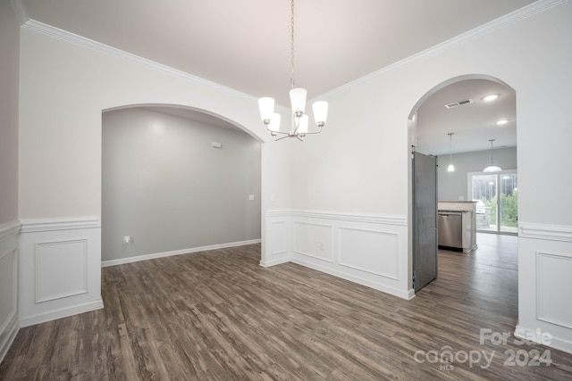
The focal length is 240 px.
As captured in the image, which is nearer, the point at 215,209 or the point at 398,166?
the point at 398,166

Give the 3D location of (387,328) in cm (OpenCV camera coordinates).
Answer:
(99, 136, 233)

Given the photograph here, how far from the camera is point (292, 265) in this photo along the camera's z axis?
14.5 ft

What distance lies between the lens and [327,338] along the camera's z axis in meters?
2.18

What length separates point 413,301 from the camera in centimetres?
294

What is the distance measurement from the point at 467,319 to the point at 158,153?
18.4ft

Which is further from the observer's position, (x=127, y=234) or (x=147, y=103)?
(x=127, y=234)

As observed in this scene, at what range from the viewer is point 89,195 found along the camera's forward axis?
270cm

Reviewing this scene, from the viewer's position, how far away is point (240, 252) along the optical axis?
538cm

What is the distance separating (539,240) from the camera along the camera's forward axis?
7.02 feet

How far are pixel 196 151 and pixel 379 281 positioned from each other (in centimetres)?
455

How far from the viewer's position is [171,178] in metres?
5.13

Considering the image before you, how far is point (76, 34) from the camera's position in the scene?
260cm

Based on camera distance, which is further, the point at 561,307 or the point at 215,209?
the point at 215,209

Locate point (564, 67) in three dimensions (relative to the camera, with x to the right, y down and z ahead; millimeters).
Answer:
(2395, -1061, 2045)

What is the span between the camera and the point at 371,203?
3.39 meters

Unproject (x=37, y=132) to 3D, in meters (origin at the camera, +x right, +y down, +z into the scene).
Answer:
(-2.54, -0.59, 2.42)

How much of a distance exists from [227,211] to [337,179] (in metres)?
3.22

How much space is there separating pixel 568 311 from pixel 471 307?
881 mm

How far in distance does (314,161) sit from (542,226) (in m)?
2.93

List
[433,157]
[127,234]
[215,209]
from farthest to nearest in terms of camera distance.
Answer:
[215,209]
[127,234]
[433,157]

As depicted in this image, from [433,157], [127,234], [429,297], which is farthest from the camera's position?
[127,234]

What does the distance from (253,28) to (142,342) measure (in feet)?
10.6
